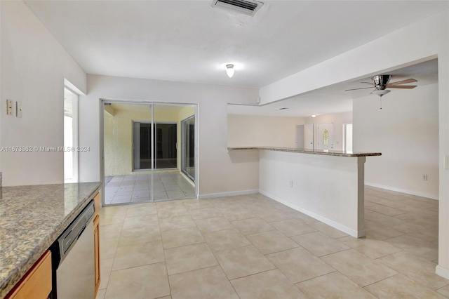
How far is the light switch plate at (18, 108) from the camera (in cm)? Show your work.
Edges: (18, 101), (19, 117)
Actual span ≈ 13.3 cm
Span in pixels = √((19 - 18)² + (117 - 101)²) = 16 px
Focal length ≈ 220 px
Depth = focal length · actual span / span in pixels = 220 · 13.3 / 16 = 182.9 cm
